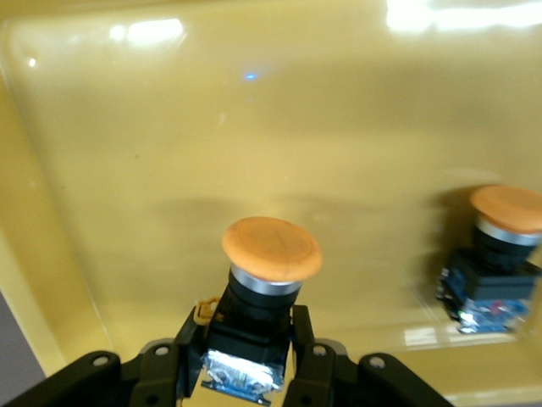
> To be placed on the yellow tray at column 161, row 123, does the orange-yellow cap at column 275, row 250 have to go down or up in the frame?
Up.
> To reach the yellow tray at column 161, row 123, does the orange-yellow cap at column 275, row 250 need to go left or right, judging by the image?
Left.
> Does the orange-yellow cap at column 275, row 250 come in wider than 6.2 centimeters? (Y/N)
N.
